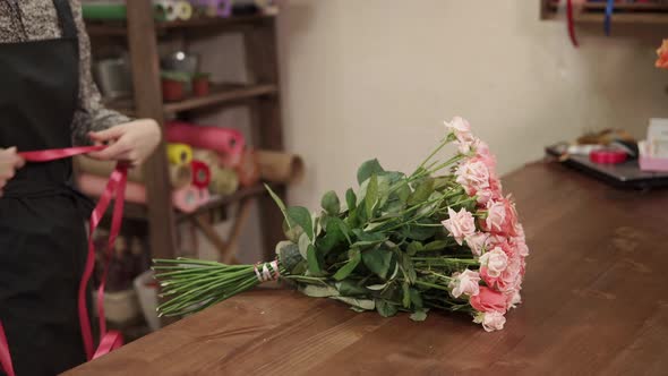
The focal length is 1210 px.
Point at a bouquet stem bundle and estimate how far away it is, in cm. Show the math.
Position in the image: (387, 244)
Opposite edges: (163, 284), (516, 220)
Size in pixels = sqrt((516 - 163)^2 + (284 - 220)^2) = 359 px
Physical size ≈ 54.0 cm
Depth = focal length * physical size / size in pixels = 1210 * 54.0 / 359 = 182.0 cm
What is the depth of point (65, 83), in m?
2.16
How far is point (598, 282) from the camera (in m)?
1.94
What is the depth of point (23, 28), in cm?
208.3
